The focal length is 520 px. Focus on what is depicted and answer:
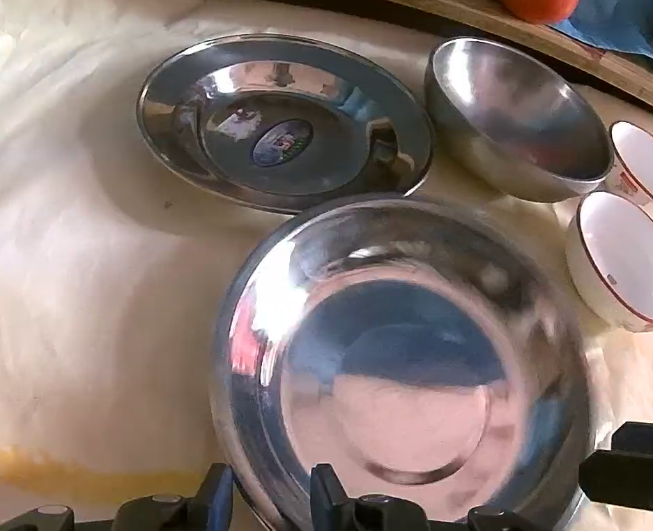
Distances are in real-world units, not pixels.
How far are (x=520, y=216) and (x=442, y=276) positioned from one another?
0.332ft

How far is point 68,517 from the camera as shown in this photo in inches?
3.04

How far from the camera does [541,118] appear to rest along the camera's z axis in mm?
312

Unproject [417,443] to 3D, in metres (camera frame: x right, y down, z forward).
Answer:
(0.037, 0.068, 0.195)

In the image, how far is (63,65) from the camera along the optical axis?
0.930 feet

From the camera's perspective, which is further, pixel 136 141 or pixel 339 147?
pixel 339 147

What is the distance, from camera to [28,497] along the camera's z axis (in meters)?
0.151

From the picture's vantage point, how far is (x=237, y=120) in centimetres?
28.2

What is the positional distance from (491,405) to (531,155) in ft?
0.542

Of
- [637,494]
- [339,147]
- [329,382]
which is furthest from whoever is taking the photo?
[339,147]

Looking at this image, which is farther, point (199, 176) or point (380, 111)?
point (380, 111)

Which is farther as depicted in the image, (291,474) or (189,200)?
(189,200)

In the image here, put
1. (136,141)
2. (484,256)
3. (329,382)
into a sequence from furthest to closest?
1. (136,141)
2. (484,256)
3. (329,382)

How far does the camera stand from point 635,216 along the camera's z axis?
11.40 inches

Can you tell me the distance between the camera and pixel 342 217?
0.700 feet

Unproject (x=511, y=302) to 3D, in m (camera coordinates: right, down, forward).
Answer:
(0.083, 0.014, 0.224)

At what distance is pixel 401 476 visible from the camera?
0.609 ft

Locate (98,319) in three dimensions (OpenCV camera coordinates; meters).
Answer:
(-0.093, 0.020, 0.199)

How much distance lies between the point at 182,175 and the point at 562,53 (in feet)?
0.897

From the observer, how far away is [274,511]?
142 millimetres

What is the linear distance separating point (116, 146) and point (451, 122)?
6.87 inches

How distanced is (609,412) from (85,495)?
0.832 feet

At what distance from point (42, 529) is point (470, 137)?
0.252 meters
